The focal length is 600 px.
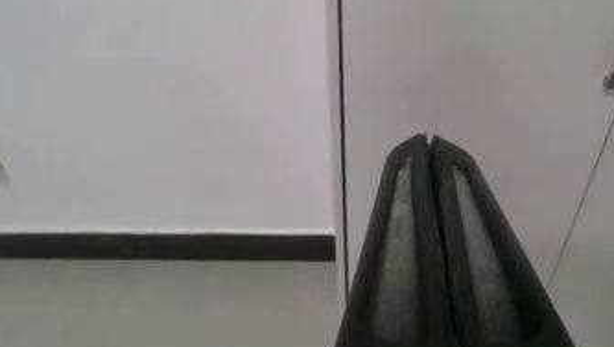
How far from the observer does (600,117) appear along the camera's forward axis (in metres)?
0.521

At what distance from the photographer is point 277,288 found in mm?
1124

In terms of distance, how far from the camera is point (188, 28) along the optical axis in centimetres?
82.2

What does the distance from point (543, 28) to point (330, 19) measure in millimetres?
167

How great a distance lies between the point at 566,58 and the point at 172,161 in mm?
687

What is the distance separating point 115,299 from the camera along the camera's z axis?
113.3 cm

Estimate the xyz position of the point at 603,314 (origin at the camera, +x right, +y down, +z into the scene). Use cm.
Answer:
(39.9, 19.0, 76.4)

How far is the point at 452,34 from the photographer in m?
0.462

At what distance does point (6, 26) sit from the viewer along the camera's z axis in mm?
845

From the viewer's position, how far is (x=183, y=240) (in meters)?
1.139

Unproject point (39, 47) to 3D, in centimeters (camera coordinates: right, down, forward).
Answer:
(-35.8, -17.1, 86.5)

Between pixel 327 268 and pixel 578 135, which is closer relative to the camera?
pixel 578 135

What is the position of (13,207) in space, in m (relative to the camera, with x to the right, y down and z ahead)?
(-0.507, 0.060, 1.116)

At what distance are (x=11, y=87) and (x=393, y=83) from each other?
65.0 centimetres

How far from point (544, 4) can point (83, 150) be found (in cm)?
77.8

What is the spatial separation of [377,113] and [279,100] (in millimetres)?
394

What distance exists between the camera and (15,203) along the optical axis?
1107mm

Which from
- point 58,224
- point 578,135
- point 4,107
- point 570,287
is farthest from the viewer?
point 58,224

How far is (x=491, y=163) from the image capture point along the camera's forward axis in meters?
0.566

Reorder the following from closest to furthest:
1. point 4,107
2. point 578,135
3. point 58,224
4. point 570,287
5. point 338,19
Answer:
point 338,19 → point 578,135 → point 570,287 → point 4,107 → point 58,224

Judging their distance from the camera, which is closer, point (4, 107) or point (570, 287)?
point (570, 287)

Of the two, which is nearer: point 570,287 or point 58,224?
point 570,287

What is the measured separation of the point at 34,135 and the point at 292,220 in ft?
1.418
